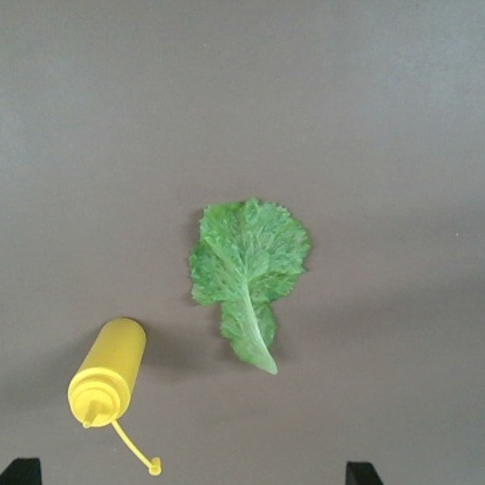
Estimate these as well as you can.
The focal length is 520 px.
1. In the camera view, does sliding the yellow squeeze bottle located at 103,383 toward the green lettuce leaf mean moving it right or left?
right
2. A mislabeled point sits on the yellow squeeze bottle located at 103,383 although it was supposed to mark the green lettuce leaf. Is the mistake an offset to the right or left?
left
